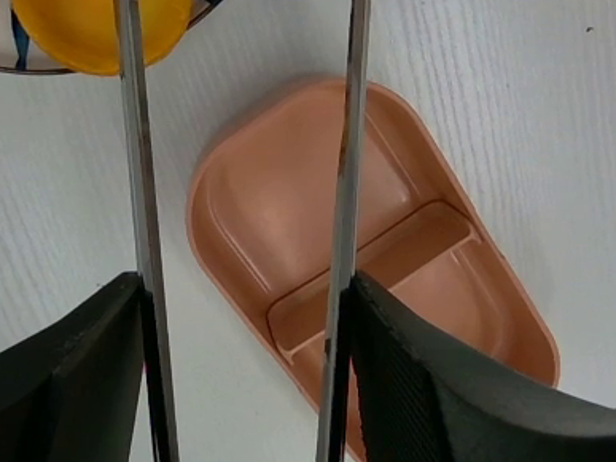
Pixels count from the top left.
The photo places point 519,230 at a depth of 311 millimeters.
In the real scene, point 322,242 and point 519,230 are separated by 97 millimeters, point to point.
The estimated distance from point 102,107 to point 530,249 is 213 millimeters.
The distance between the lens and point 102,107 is 257 millimeters.
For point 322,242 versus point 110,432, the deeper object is point 322,242.
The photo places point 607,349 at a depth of 343 millimeters.
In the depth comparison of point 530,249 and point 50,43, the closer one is point 50,43.
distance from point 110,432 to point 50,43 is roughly 150 millimeters
